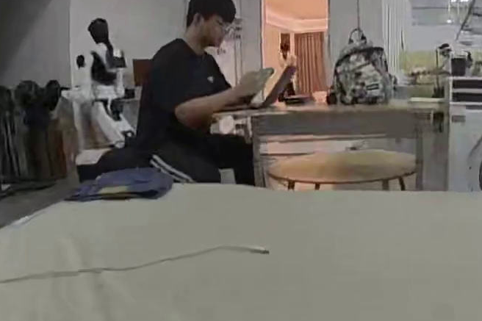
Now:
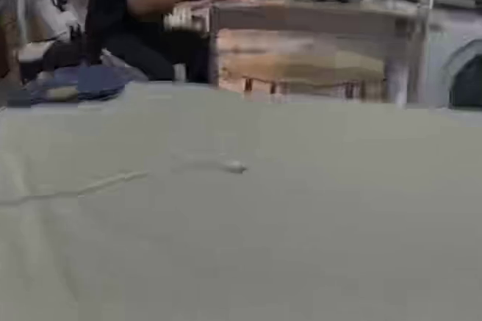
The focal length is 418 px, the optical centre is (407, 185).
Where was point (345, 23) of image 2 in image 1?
[376, 123]
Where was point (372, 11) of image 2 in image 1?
[399, 109]
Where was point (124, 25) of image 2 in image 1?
[172, 134]
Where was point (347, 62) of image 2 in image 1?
[382, 158]
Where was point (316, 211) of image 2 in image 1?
[329, 282]
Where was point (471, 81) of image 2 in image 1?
out of view
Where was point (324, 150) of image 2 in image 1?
[345, 234]
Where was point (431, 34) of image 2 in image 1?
[454, 125]
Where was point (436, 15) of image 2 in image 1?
[456, 106]
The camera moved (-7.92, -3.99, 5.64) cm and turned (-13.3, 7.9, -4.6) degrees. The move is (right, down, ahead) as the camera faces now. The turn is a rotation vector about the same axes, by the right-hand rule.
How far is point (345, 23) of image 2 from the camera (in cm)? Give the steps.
Match in image 1: (376, 123)
Lens distortion: too large to triangulate
Depth ~ 147.6 cm
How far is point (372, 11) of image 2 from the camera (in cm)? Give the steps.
Match in image 1: (399, 109)
Lens distortion: too large to triangulate
Depth ~ 143.6 cm
